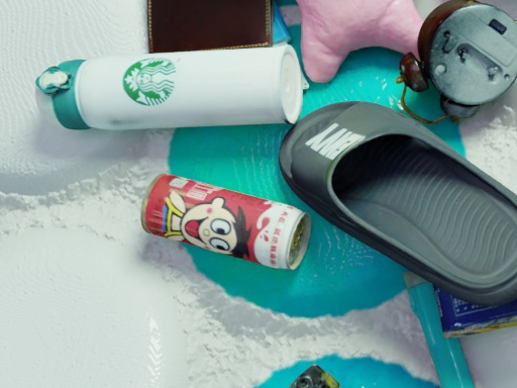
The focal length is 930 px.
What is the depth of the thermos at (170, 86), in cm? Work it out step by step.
Opposite edges: (38, 90), (301, 73)
True size across the line of sight ≈ 22.7 cm
Size in the image = √((301 - 38)² + (90 - 73)²) = 264 px
Distance = focal length · true size / size in the image = 930 · 22.7 / 264 = 80.0 cm
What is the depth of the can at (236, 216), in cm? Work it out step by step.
Opposite edges: (145, 199), (308, 244)
True size across the line of sight ≈ 14.1 cm
Size in the image = √((308 - 145)² + (244 - 199)²) = 169 px
Distance = focal length · true size / size in the image = 930 · 14.1 / 169 = 77.6 cm
